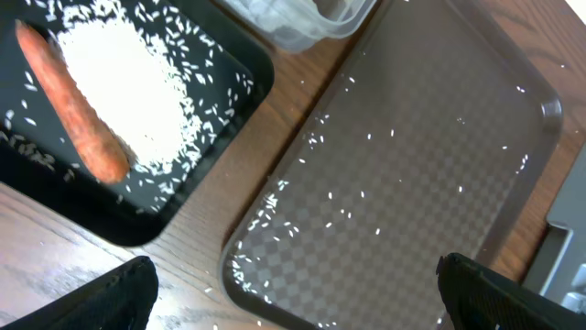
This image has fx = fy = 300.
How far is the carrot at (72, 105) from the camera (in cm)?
21.2
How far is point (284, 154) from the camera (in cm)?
29.0
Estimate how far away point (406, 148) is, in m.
0.331
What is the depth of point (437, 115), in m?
0.340
